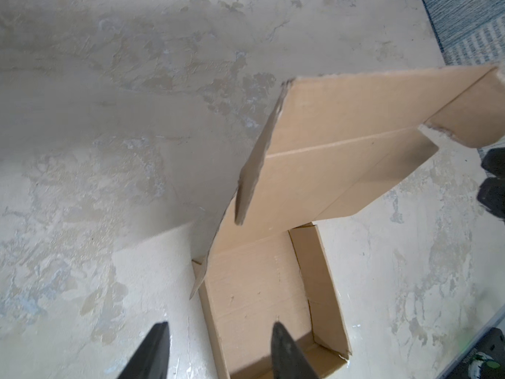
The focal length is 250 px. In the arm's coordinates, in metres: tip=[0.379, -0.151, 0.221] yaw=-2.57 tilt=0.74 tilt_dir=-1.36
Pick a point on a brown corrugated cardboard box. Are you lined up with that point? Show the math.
Brown corrugated cardboard box: at (340, 143)
Spot straight below the gripper: (160, 282)
Gap right in the image ≈ 0.085 m
Gap up in the image ≈ 0.091 m
Image right, in the arm's axes = (cos(yaw), sin(yaw)) = (cos(-2.57), sin(-2.57)) = (-0.841, -0.541)
Image up, in the arm's axes = (-sin(yaw), cos(yaw)) = (0.541, -0.841)
Move = gap right × image right + gap up × image up = 0.085 × (-0.841, -0.541) + 0.091 × (0.541, -0.841) = (-0.022, -0.123) m
New position = tip + move = (0.379, -0.151) + (-0.022, -0.123) = (0.357, -0.274) m
Distance to move = √((-0.022)² + (-0.123)²) = 0.125 m
Lined up (within 0.02 m)? 0.125 ≥ 0.02, so no
